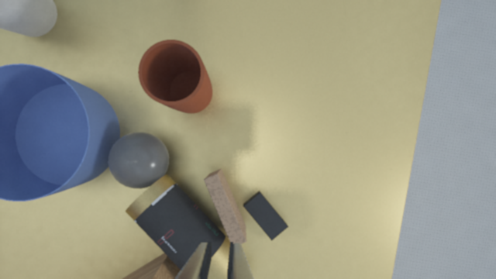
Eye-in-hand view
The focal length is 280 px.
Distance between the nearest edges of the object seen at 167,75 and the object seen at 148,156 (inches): 1.5
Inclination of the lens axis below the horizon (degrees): 88
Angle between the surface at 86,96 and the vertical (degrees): 2
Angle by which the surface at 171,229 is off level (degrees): 5
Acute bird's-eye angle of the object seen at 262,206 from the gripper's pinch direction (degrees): 50
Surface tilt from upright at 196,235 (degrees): 58
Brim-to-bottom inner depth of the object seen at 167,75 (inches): 3.8
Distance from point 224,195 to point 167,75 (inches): 6.2
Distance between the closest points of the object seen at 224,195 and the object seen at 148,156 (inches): 1.9
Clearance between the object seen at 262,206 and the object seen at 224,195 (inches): 0.3
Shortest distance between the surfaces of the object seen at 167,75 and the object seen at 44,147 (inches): 2.6
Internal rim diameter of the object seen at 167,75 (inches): 2.2
